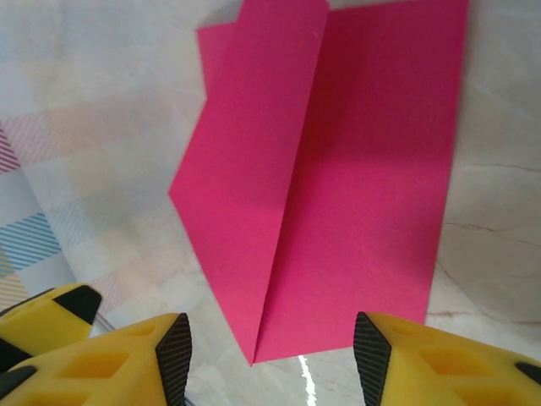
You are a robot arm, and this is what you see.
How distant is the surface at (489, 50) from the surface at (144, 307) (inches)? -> The distance is about 14.4 inches.
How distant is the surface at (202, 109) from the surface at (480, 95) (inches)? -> The distance is about 3.7 inches.
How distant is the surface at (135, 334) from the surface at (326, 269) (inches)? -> The distance is about 2.9 inches.
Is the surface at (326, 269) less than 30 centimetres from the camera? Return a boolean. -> True
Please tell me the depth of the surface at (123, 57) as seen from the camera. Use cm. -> Close to 17.2 centimetres.
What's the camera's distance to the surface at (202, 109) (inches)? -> Maybe 5.1 inches.
